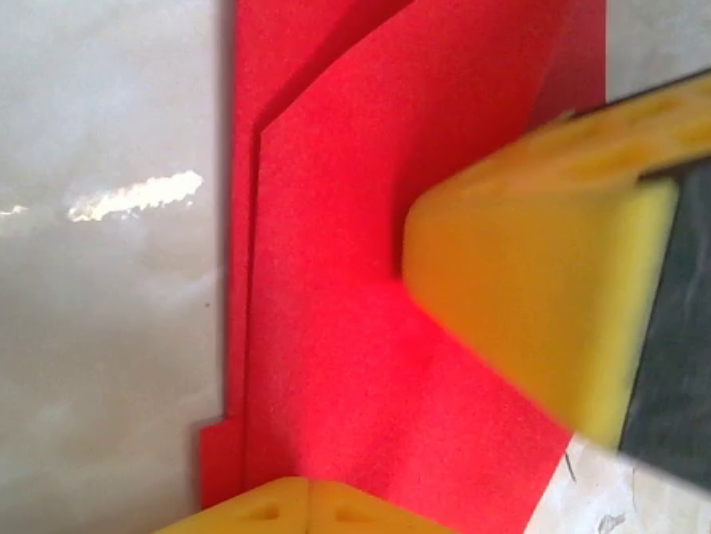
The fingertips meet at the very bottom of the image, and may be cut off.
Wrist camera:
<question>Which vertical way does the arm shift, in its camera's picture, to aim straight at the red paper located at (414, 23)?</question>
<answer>up</answer>
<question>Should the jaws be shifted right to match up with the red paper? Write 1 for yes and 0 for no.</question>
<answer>1</answer>
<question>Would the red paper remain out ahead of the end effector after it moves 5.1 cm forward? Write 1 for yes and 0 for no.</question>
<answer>0</answer>
